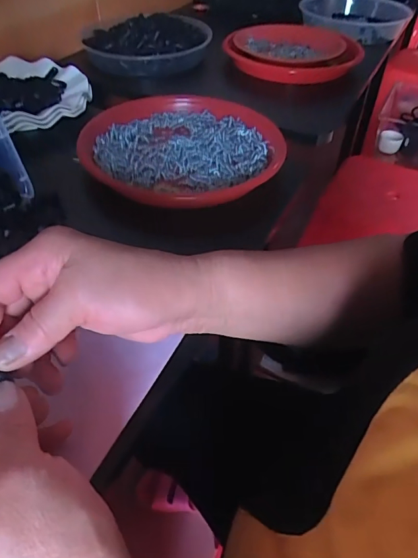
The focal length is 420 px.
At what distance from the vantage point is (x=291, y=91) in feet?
2.332

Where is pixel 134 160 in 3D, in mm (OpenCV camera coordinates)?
(-89, -140, 497)

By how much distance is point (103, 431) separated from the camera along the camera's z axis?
271 mm

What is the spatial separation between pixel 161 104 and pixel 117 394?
17.14 inches

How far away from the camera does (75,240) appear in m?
0.232

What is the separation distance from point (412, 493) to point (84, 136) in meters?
0.475

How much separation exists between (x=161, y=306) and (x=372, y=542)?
0.150 meters

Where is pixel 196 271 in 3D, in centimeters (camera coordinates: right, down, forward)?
(-0.8, -0.5, 25.5)

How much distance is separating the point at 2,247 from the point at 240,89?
515 mm

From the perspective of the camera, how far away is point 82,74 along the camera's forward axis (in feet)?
1.957

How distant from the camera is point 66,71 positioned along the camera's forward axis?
61.1 centimetres

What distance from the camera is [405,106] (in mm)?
1454

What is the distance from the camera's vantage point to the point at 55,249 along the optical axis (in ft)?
0.753

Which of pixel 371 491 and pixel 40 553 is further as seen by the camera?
pixel 371 491

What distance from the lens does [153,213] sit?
17.80 inches

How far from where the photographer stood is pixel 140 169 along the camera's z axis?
48.7 centimetres

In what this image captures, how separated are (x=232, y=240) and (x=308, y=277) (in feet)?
0.657

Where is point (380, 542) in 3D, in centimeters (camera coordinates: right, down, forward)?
(7.1, 10.8, 17.3)

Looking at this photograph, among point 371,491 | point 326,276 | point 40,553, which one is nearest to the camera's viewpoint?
point 40,553

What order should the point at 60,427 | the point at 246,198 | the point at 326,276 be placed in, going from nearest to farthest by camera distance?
the point at 60,427
the point at 326,276
the point at 246,198

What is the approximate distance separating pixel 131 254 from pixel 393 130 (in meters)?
1.293

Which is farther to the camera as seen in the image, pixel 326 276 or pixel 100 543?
pixel 326 276

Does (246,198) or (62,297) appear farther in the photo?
(246,198)
